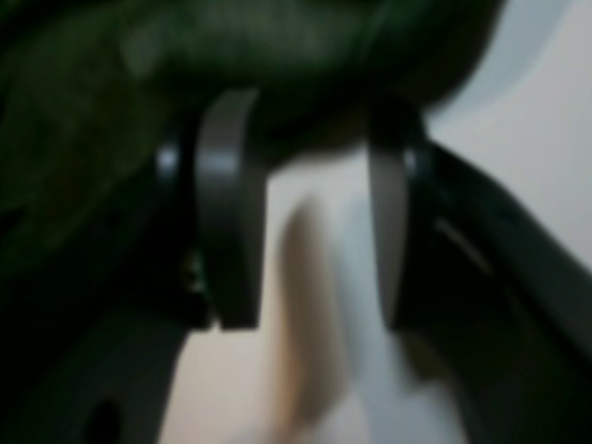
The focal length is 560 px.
For the spot at (x=337, y=188) and the spot at (x=485, y=108), whose distance to the camera is larger? The more distant is the spot at (x=337, y=188).
What is the depth value of the spot at (x=543, y=188)? Roughly is fine. It's about 130 mm away.
At what distance from the camera does the spot at (x=349, y=225) appear? Roughly is fine. Somewhere near 170 mm.
For the spot at (x=557, y=40) and the spot at (x=360, y=329), which is farther from the camera? It would be the spot at (x=360, y=329).
At what distance from the camera does the spot at (x=388, y=385) appear? Roughly is fine. Close to 167 mm.
If you measured straight from the spot at (x=485, y=108) to the spot at (x=337, y=188) with a ruler, what would you get? Roughly is fine. Roughly 52 mm in a straight line.
Between the spot at (x=543, y=188) and the spot at (x=360, y=329), how far is it? Roughly is fine. About 70 mm.
